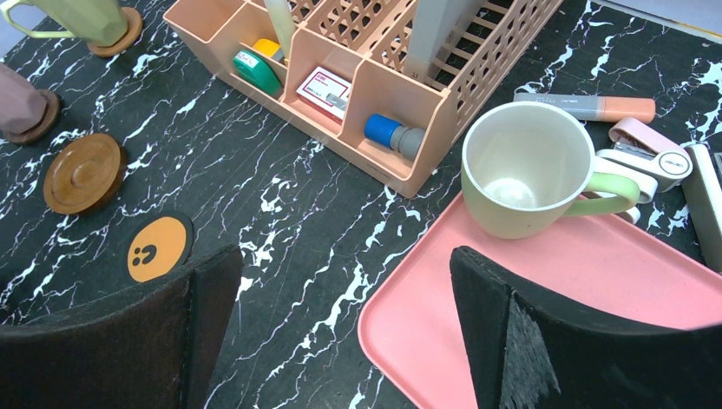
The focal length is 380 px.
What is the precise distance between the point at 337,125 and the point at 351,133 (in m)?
0.02

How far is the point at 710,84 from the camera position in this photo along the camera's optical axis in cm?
34.0

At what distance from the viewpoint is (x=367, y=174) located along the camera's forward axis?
384 millimetres

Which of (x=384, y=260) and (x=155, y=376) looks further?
(x=384, y=260)

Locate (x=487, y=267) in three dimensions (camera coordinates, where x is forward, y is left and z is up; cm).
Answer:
(11.4, -3.9, -1.9)

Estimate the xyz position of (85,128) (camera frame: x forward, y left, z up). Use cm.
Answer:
(50.6, 37.2, 10.3)

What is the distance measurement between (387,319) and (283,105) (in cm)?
23.4

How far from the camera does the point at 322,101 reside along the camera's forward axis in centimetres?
37.9

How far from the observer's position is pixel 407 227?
354 millimetres

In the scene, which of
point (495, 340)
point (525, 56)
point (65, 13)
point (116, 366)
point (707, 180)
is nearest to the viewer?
point (116, 366)

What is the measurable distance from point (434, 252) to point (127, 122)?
0.43 meters

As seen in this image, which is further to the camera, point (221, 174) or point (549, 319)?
point (221, 174)

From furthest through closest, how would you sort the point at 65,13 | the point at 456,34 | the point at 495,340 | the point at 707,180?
the point at 65,13, the point at 456,34, the point at 707,180, the point at 495,340

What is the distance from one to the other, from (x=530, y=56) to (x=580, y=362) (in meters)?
0.40

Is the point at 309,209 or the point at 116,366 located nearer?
the point at 116,366

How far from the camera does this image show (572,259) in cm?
30.9

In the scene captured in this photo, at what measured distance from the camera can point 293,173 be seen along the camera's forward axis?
0.41 m

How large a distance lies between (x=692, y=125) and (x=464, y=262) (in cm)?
34.0

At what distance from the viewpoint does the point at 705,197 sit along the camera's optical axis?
28.4 centimetres

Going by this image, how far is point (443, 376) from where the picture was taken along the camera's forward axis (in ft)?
0.98

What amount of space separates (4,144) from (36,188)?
0.11m

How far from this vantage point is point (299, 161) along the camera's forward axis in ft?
1.34

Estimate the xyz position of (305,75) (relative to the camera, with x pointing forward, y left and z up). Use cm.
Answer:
(39.4, 5.7, 13.5)
